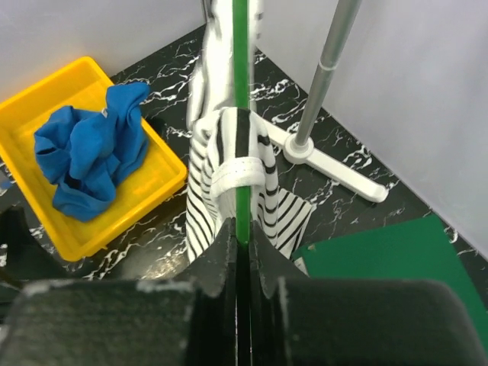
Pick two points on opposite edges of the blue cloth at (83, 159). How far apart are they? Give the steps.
True size: about 18.5 cm
Edge pixels: (45, 176), (145, 134)
Apparent size = sqrt((145 - 45)^2 + (176 - 134)^2) = 108 px
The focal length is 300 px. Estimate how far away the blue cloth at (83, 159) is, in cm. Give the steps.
Distance = focal length * true size / apparent size = 300 * 18.5 / 108 = 51.4 cm
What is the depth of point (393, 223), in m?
0.553
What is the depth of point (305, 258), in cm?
46.0
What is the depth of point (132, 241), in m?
0.545
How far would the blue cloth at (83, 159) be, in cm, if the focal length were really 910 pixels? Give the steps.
Distance = focal length * true size / apparent size = 910 * 18.5 / 108 = 155.9 cm
